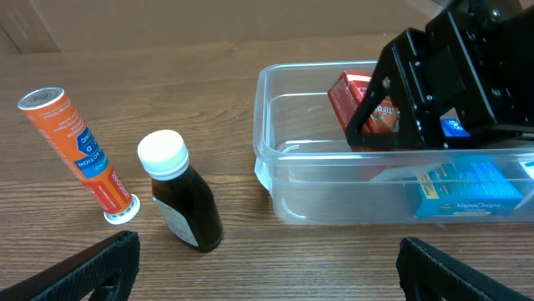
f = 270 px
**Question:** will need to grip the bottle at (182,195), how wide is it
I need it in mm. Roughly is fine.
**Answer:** 38 mm

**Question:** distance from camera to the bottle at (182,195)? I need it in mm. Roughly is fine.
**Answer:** 190 mm

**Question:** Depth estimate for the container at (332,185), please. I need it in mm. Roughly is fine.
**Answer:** 208 mm

